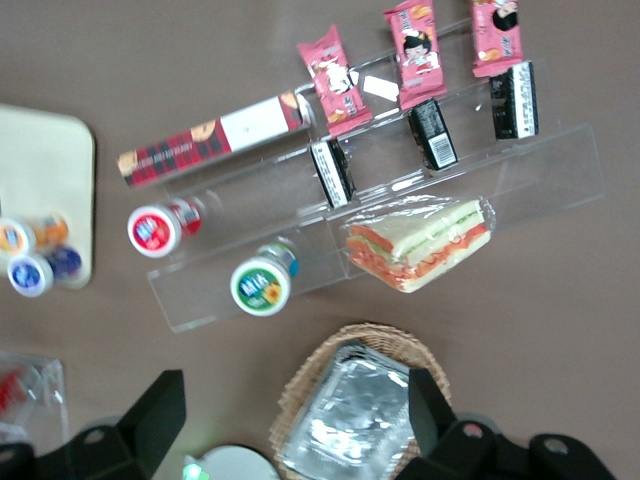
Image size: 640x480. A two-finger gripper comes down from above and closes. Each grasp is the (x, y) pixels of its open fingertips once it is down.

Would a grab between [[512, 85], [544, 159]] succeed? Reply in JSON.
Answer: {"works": false, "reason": "finger_hits_object"}

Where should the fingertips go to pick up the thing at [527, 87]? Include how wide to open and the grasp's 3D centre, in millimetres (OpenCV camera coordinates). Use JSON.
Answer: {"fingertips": [[480, 118], [539, 92]], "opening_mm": 67, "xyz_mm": [205, -149, 422]}

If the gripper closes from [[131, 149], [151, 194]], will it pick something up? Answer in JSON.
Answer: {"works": false, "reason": "off_balance"}

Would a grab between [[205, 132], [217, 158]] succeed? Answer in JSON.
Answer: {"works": false, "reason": "too_narrow"}

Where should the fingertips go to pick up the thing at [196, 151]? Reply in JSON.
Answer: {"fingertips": [[208, 118], [226, 165]]}

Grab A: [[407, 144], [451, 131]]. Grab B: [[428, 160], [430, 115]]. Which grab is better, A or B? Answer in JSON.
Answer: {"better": "A", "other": "too_narrow"}

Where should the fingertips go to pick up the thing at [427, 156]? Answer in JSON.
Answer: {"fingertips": [[408, 149], [452, 130]]}

